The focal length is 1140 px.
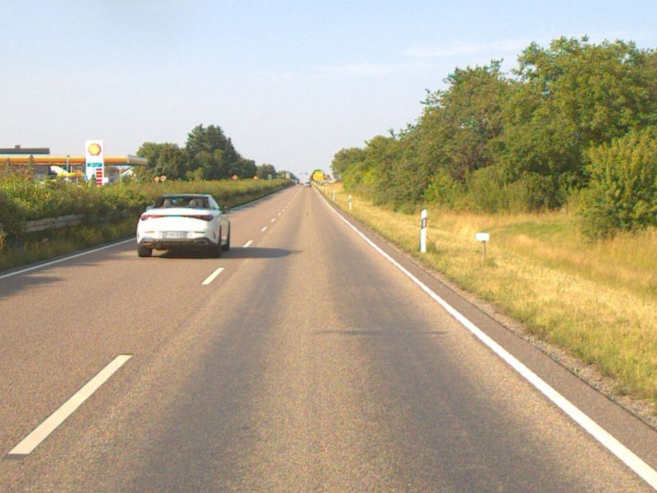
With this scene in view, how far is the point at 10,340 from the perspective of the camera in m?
11.7

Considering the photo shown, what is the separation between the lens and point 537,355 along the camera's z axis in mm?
10804

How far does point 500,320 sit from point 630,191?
93.9 ft

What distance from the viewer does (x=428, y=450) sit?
6845 millimetres

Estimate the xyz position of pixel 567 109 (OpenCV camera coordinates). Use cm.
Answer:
(1440, -787, 6853)

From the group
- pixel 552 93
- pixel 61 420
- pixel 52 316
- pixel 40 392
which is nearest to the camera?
pixel 61 420

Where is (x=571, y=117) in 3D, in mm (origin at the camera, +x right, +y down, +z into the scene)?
(15384, -7793, 71940)

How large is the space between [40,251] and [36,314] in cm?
1101

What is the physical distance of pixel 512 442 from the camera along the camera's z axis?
7.05 metres

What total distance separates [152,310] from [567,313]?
17.1 ft

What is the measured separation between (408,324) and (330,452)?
6.60m

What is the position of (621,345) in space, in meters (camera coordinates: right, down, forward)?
(2.97, 0.95, 11.63)

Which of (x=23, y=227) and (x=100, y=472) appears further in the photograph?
(x=23, y=227)

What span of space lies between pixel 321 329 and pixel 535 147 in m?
55.8

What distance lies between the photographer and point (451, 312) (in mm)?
14578

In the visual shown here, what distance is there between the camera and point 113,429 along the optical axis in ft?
24.3

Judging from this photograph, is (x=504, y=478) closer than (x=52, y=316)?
Yes

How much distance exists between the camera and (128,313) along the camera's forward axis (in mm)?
14262

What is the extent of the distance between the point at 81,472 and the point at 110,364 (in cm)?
394

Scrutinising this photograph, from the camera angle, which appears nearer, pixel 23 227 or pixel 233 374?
pixel 233 374

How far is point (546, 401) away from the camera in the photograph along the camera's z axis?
8.43 metres

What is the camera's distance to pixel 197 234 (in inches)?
948

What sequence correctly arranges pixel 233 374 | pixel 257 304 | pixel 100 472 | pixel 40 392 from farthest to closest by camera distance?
pixel 257 304 > pixel 233 374 > pixel 40 392 > pixel 100 472
